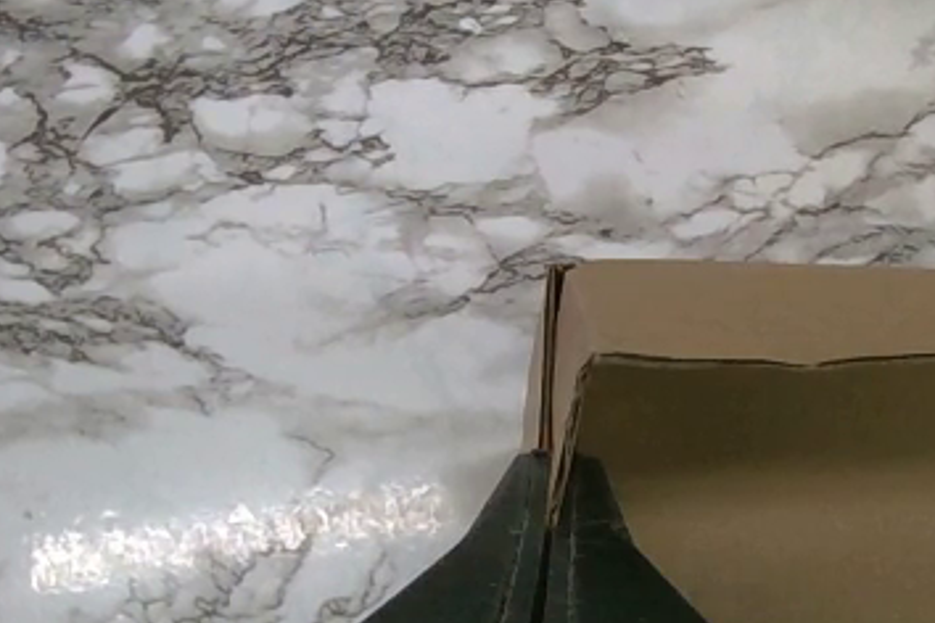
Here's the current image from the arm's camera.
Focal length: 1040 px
[request] For alignment with the cardboard at (899, 473), is a rightward move of the end effector required? Format: JSON
[reply] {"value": true}
